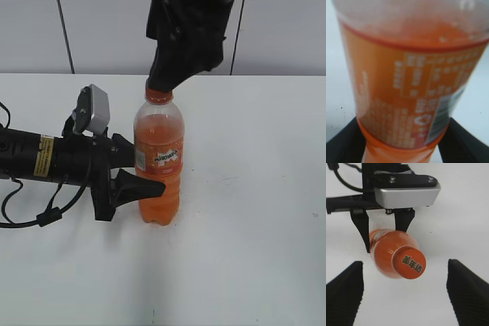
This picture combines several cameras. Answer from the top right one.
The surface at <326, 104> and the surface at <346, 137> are 5 in apart.
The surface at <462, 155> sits 3 in from the camera.
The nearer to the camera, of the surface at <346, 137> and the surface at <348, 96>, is the surface at <346, 137>.
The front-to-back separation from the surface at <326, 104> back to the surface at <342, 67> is 2 in.
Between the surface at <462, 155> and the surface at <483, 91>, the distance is 7 in.
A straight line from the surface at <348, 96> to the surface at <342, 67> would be 2 in long.
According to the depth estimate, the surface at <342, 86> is 8 in from the camera.
